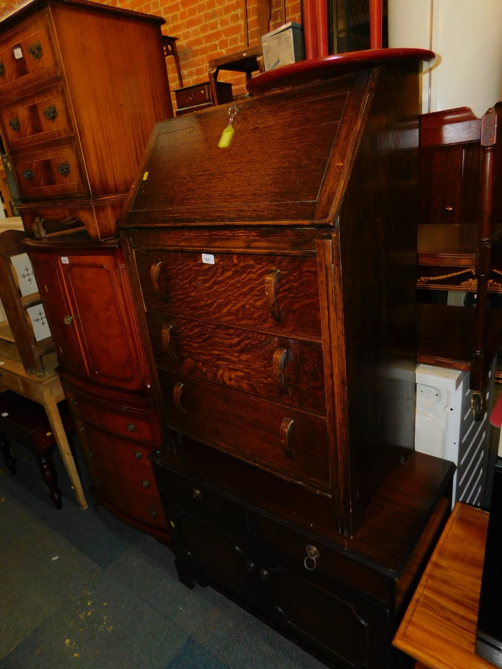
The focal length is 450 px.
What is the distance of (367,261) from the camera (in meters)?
1.00

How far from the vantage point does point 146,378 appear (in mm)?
1789

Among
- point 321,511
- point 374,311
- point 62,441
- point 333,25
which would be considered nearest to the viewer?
point 374,311

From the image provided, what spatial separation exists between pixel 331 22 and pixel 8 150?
1361 millimetres

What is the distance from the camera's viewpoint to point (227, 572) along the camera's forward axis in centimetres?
162

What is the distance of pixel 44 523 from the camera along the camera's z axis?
7.95 feet

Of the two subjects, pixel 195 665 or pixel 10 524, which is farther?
pixel 10 524

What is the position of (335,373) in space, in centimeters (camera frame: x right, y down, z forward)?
(19, 9, 100)

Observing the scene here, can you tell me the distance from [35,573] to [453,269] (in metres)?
2.25

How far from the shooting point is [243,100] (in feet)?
3.73

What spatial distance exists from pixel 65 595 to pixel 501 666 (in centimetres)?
173

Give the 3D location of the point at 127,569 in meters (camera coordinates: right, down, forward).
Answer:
(-0.57, 1.09, 2.07)

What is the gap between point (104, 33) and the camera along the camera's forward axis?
61.8 inches

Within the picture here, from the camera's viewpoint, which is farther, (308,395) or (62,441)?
(62,441)

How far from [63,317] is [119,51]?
106 cm

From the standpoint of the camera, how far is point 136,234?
1.32 m

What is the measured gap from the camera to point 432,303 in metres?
1.79

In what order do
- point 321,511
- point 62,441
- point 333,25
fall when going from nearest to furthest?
point 321,511 → point 333,25 → point 62,441

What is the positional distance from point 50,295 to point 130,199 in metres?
0.82

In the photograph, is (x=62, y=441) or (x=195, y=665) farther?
(x=62, y=441)

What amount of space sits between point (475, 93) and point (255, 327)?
3.24 ft

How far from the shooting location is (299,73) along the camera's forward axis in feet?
3.09

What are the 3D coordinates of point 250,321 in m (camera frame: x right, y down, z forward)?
(0.00, -0.03, 1.13)
